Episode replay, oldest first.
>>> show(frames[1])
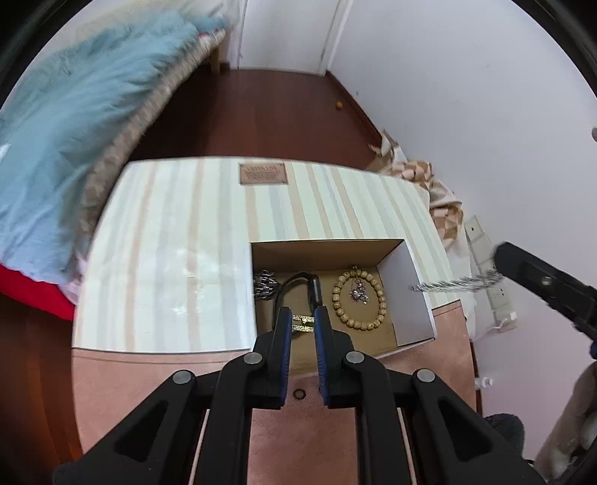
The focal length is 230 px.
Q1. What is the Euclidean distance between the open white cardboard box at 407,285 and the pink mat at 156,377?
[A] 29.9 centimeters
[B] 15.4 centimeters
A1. [A] 29.9 centimeters

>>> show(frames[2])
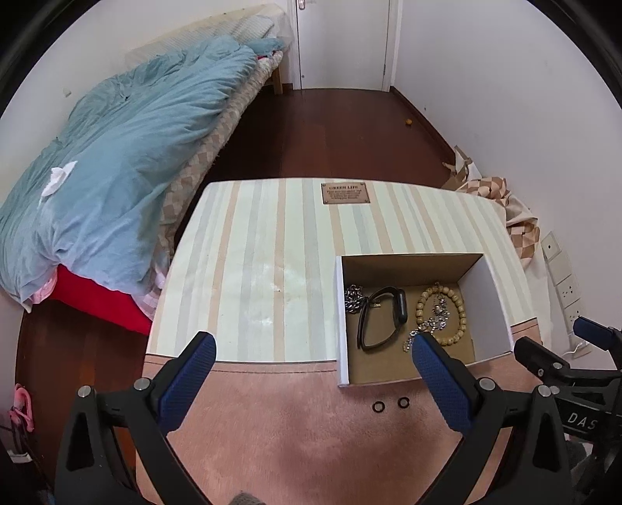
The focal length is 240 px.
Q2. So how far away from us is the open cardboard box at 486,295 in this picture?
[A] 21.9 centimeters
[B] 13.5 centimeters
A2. [A] 21.9 centimeters

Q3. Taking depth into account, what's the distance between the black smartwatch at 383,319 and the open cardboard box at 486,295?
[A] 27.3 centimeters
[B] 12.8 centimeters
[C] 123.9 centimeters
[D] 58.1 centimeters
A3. [B] 12.8 centimeters

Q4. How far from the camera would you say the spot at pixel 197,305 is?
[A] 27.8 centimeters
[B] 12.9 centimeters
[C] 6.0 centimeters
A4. [A] 27.8 centimeters

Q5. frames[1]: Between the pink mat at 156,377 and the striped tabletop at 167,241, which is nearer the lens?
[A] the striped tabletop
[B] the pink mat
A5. [B] the pink mat

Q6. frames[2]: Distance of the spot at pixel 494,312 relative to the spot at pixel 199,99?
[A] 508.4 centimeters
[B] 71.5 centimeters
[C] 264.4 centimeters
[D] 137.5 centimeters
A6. [B] 71.5 centimeters

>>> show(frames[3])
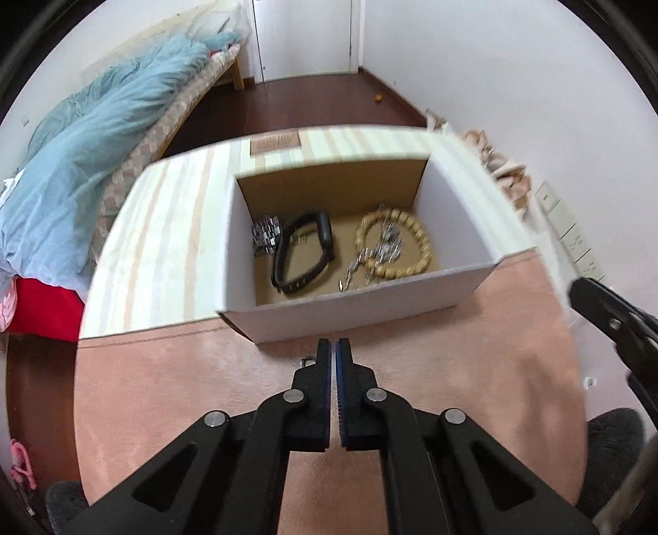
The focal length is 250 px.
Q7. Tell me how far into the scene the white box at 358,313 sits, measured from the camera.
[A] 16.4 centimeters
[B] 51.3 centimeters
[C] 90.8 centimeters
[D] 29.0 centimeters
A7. [A] 16.4 centimeters

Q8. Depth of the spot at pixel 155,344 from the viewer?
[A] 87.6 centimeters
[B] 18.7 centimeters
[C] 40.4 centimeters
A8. [B] 18.7 centimeters

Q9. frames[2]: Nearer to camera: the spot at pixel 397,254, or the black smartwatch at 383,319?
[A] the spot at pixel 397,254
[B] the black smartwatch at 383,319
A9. [A] the spot at pixel 397,254

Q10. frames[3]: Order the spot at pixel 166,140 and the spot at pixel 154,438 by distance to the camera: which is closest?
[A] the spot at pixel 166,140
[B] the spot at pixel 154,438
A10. [B] the spot at pixel 154,438

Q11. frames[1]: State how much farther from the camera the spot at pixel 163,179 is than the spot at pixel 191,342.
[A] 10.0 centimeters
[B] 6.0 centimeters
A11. [A] 10.0 centimeters

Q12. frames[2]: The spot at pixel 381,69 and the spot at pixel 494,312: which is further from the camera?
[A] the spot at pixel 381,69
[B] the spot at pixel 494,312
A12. [A] the spot at pixel 381,69

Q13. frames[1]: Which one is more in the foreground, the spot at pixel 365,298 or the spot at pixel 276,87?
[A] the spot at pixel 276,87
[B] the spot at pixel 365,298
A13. [B] the spot at pixel 365,298

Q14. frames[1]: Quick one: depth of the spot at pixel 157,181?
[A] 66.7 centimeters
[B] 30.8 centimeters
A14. [B] 30.8 centimeters

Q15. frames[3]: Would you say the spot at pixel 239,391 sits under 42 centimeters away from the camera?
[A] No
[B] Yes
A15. [B] Yes

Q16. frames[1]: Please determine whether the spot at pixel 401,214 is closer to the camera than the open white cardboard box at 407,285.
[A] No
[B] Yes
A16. [A] No

